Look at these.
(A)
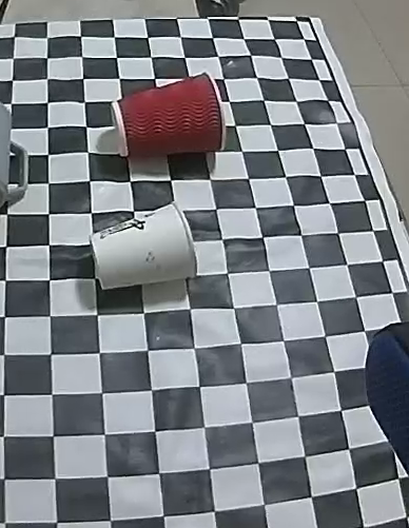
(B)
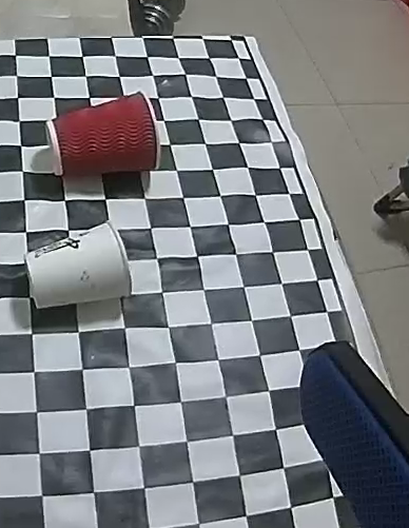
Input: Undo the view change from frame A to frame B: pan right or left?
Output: left
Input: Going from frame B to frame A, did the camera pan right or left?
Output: left
